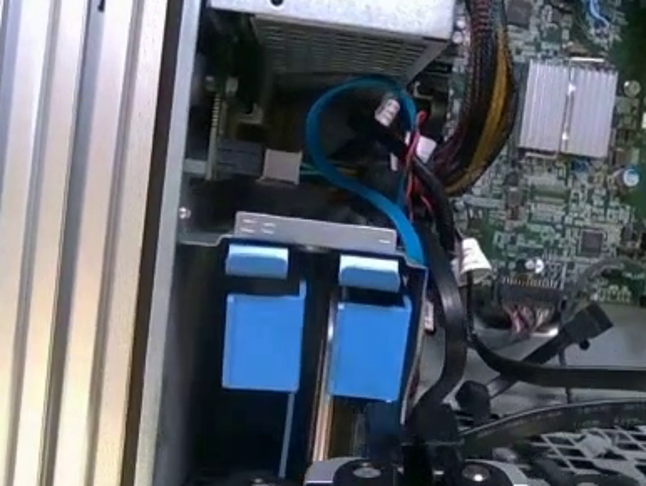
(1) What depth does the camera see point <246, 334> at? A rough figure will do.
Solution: roughly 18 cm
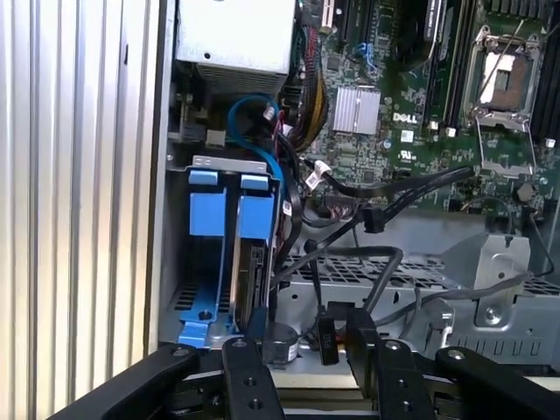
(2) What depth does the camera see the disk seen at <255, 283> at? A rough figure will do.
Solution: roughly 23 cm
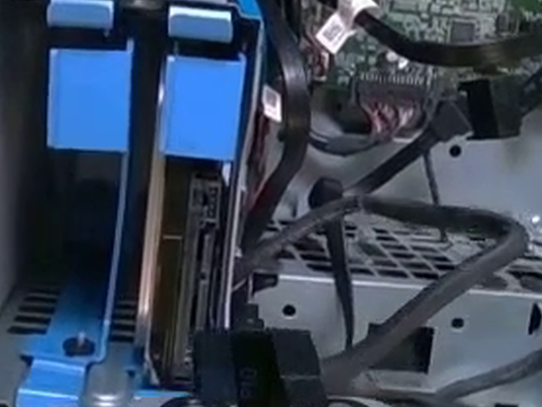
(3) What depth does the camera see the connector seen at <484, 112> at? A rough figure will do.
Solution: roughly 18 cm
